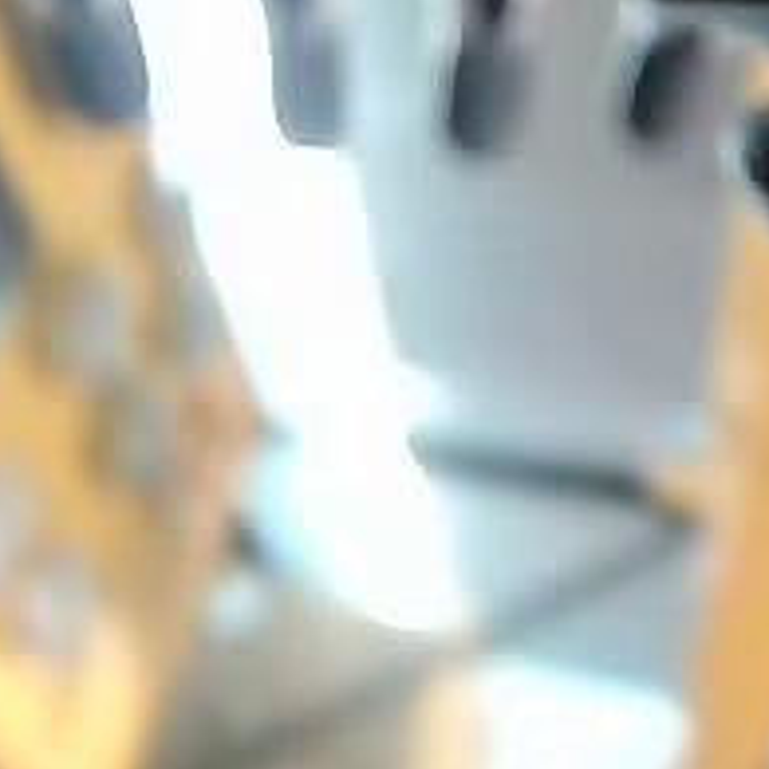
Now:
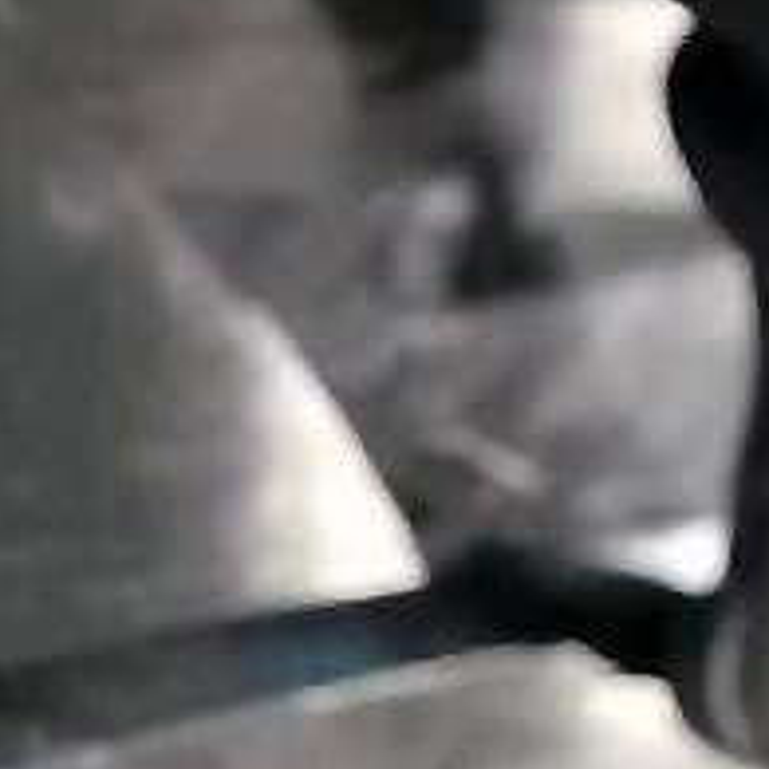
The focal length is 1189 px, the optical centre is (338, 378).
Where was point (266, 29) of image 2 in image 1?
out of view
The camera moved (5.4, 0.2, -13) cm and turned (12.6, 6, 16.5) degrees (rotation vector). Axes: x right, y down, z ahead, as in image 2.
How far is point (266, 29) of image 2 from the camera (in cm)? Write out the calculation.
In image 1: out of view, so can't triangulate
Depth ≈ 11.1 cm
